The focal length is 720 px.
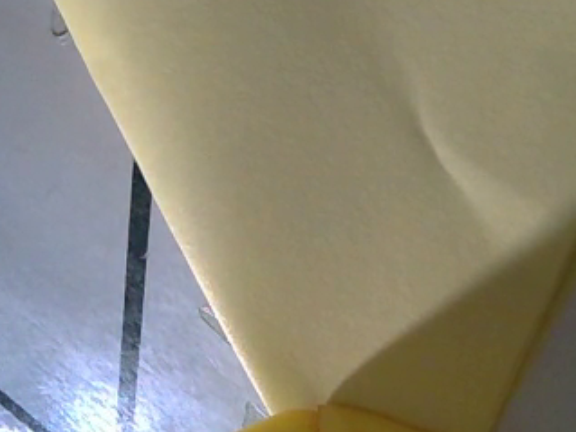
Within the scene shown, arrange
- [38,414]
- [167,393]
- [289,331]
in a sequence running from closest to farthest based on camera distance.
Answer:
[289,331], [167,393], [38,414]

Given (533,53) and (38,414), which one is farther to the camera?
(38,414)

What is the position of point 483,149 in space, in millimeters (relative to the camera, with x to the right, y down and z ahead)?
(19, -6, 67)

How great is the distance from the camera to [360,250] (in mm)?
80

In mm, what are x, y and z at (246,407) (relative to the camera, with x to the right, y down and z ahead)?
(-6, 27, 103)

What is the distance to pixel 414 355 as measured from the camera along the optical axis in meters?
0.081

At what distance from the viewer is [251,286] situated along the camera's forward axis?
9.2 centimetres

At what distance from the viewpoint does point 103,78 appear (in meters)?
0.097

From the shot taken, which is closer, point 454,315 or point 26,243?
point 454,315

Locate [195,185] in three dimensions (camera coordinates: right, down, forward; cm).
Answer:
(-1.2, -0.4, 9.3)

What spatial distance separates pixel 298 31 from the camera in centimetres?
7.5

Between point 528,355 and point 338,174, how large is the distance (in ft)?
0.090

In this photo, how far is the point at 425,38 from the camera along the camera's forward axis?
0.067m

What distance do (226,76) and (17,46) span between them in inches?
1.69

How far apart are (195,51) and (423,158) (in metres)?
0.031

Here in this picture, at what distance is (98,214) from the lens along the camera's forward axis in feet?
0.356

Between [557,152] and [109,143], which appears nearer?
[557,152]

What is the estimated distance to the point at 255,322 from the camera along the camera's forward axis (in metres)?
0.094

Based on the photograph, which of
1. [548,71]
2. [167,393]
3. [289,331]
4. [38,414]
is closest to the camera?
[548,71]

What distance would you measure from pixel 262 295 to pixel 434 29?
0.041 m

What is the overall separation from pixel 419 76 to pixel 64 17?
0.179 feet

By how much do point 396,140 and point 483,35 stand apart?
1.4cm

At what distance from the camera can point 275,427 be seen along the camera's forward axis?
0.084m
